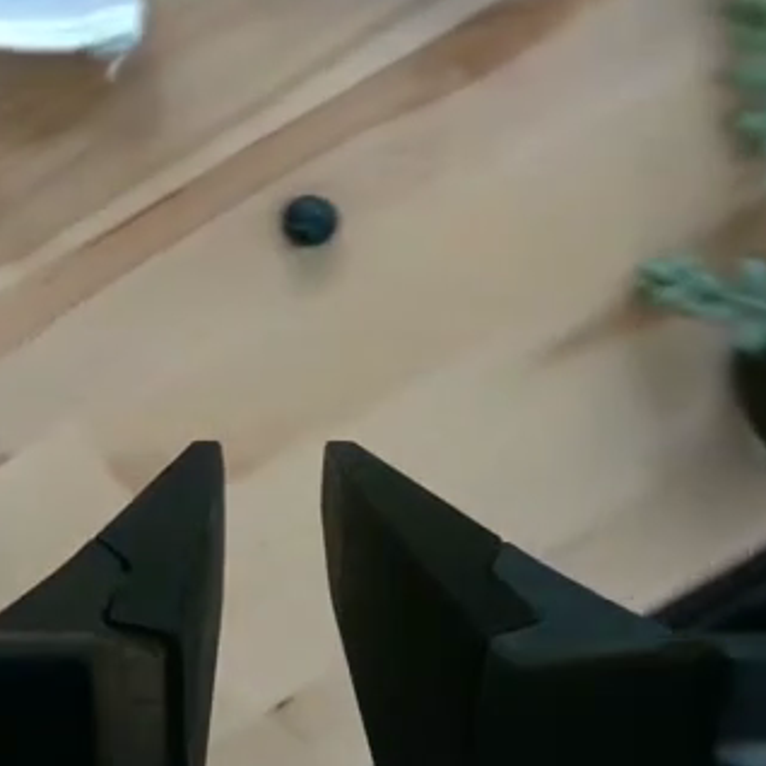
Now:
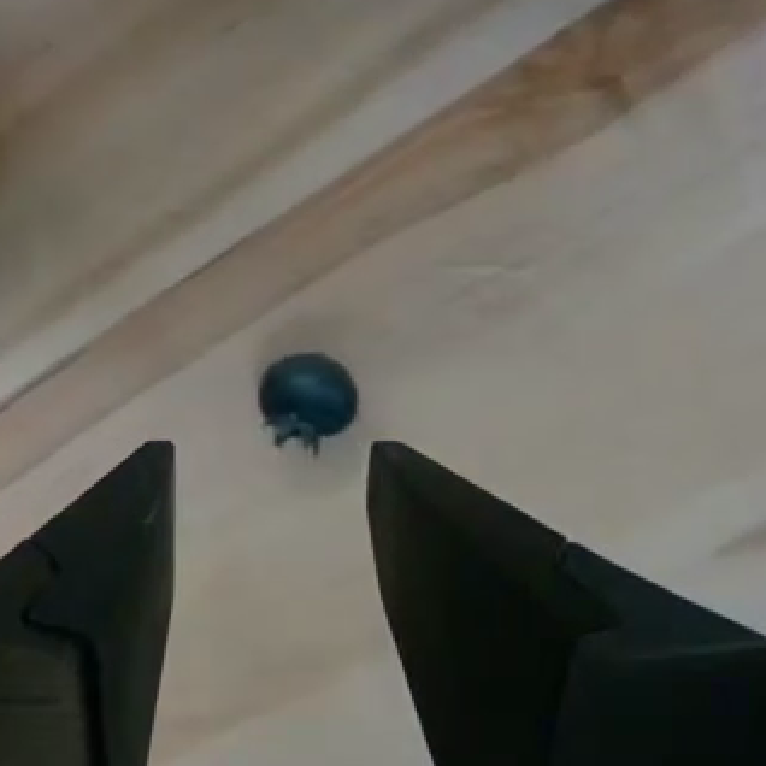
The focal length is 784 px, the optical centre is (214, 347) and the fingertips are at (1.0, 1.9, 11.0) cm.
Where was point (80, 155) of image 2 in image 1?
[200, 68]
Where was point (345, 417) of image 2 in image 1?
[334, 228]
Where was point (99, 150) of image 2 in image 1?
[211, 67]
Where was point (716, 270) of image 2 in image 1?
[526, 174]
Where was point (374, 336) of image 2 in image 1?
[349, 189]
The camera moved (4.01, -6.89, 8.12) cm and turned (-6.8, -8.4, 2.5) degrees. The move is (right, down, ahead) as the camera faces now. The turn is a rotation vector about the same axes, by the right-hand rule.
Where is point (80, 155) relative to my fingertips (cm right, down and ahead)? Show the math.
In image 1: (200, 68)
Lens distortion: small
With the camera's turn undone = (200, 68) rotated by (6.8, 8.4, -2.5) degrees = (303, -46)
Shift in x = 303 - 80 = 223 px
Pixels from centre = 303 - 214 = 89 px
Depth = (focal length * move right - pixels from centre * move ahead) / shift = (784 * 4.01 - 89 * 8.12) / 223 = (3143.84 - 722.68) / 223 = 2421.16 / 223 = 10.9 cm
Right of the camera = (x - centre x) * depth / focal length = (80 - 214) * 10.9 / 784 = -1.9 cm
Down from the camera = (y - centre y) * depth / focal length = (155 - 347) * 10.9 / 784 = -2.7 cm
From the fingertips = (right, down, depth) - fingertips = (-1.9, -2.7, 10.9) - (1.0, 1.9, 11.0) = (-2.9, -4.6, -0.1) cm
Would the fingertips close on that exact spot? no
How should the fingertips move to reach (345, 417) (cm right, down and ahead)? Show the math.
In image 1: (334, 228)
Lens distortion: small
With the camera's turn undone = (334, 228) rotated by (6.8, 8.4, -2.5) degrees = (452, 116)
Shift in y = 116 - 417 = -301 px
Pixels from centre = 116 - 347 = -231 px
Depth = (focal length * move down - pixels from centre * move ahead) / shift = (784 * (-6.89) - (-231) * 8.12) / (-301) = (-5401.76 - (-1875.72)) / (-301) = -3526.04 / (-301) = 11.7 cm
Right of the camera = (x - centre x) * depth / focal length = (345 - 214) * 11.7 / 784 = 2.0 cm
Down from the camera = (y - centre y) * depth / focal length = (417 - 347) * 11.7 / 784 = 1.0 cm
From the fingertips = (right, down, depth) - fingertips = (2.0, 1.0, 11.7) - (1.0, 1.9, 11.0) = (1.0, -0.9, 0.7) cm
Would the fingertips close on that exact spot? maybe
